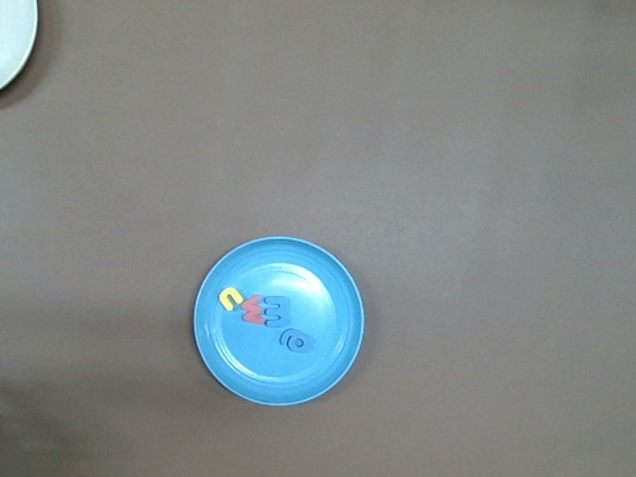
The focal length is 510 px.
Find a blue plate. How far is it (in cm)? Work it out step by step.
Position in the image: (279, 307)
Endpoints: (219, 261), (338, 380)
Size in the image = √((338 - 219)² + (380 - 261)²) = 168 px
True size ≈ 19.6 cm
Depth = focal length · true size / size in the image = 510 · 19.6 / 168 = 59.5 cm
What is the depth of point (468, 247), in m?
0.601
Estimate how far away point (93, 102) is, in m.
0.596
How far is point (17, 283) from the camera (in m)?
0.619
